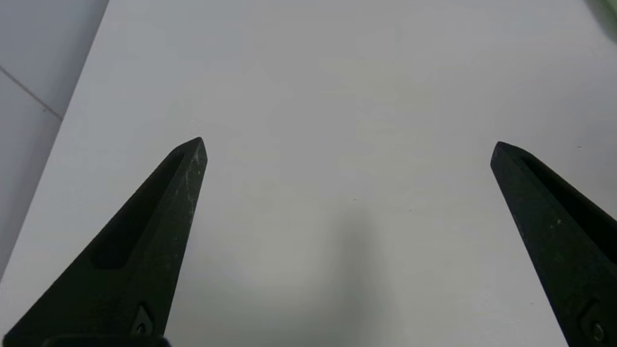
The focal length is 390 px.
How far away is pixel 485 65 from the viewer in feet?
0.87

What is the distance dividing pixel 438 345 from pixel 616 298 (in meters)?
0.13

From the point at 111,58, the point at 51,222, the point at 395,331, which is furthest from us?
the point at 111,58

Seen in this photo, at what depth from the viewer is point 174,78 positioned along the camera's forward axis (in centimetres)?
31.2

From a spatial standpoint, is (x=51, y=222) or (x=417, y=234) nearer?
(x=417, y=234)

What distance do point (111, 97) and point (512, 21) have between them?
0.32 m

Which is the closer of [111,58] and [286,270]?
[286,270]

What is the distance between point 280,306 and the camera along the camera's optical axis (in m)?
0.21

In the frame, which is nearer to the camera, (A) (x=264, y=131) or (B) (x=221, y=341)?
(B) (x=221, y=341)

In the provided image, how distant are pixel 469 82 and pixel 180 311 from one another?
0.23m

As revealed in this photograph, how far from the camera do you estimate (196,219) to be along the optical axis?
24.5cm

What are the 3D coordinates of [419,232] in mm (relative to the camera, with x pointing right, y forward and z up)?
(63, 216, -33)

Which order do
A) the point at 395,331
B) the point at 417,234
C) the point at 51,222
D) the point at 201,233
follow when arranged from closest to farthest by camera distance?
the point at 395,331, the point at 417,234, the point at 201,233, the point at 51,222

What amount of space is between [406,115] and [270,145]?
9.3 centimetres

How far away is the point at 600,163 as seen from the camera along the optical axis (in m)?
0.22

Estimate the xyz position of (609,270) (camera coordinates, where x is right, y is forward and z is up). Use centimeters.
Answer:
(5.8, 7.2, -1.9)

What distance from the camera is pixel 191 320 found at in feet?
0.70

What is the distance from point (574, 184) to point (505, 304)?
8.2 cm

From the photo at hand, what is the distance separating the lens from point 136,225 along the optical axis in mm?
86

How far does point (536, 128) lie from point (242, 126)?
0.19m

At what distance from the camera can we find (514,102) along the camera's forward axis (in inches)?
9.68

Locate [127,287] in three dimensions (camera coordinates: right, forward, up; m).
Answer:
(-0.033, 0.072, -0.021)

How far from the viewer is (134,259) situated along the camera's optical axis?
0.255 feet
